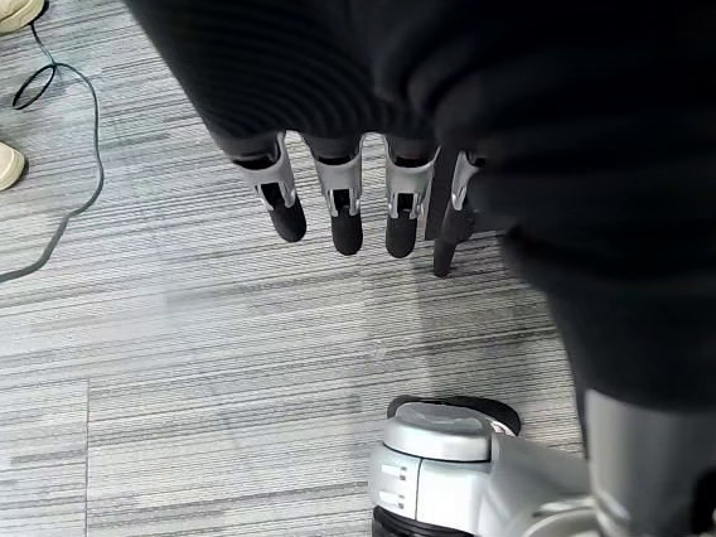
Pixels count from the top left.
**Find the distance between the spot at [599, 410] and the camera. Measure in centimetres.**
6.7 centimetres.

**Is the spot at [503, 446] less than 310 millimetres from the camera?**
Yes.

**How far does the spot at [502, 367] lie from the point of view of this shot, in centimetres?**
54.6 centimetres.

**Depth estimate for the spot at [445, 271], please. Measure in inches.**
22.3 inches.

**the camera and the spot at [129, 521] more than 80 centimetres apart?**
No.

